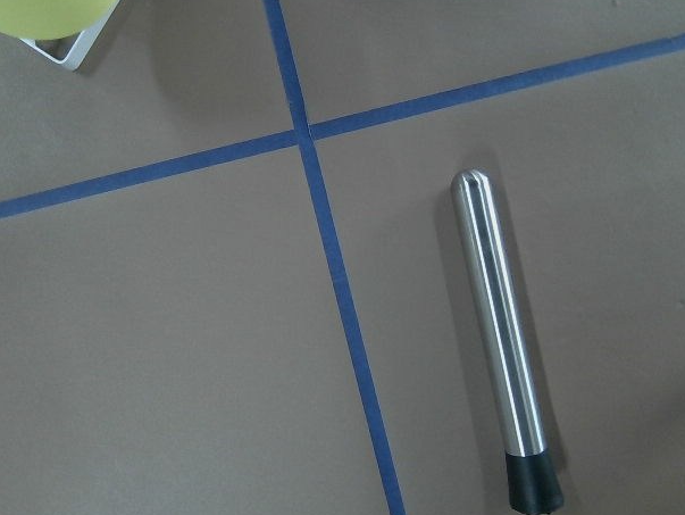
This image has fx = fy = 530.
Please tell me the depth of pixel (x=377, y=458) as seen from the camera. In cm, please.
roughly 33.7 cm
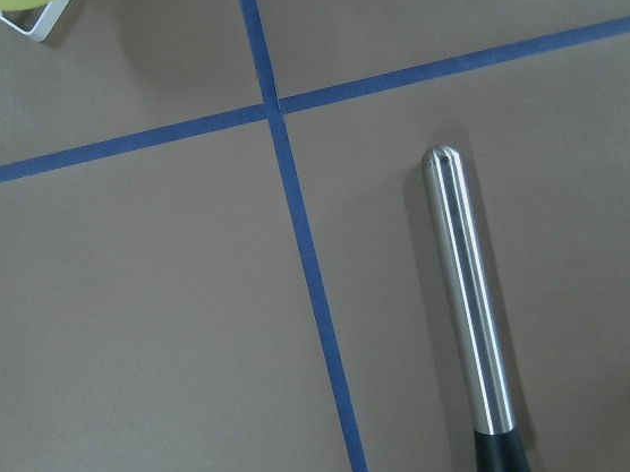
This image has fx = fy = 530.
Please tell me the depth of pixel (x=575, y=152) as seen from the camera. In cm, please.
roughly 32.7 cm
